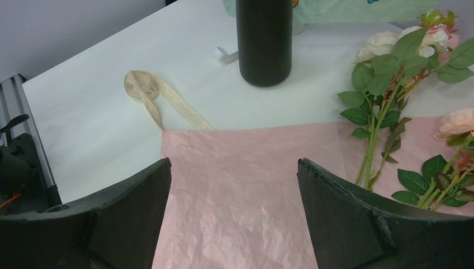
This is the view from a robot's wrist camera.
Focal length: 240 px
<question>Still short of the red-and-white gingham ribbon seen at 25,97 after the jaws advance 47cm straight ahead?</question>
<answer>no red-and-white gingham ribbon visible</answer>
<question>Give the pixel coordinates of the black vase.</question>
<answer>264,39</answer>
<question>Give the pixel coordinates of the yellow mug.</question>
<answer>not in the image</answer>
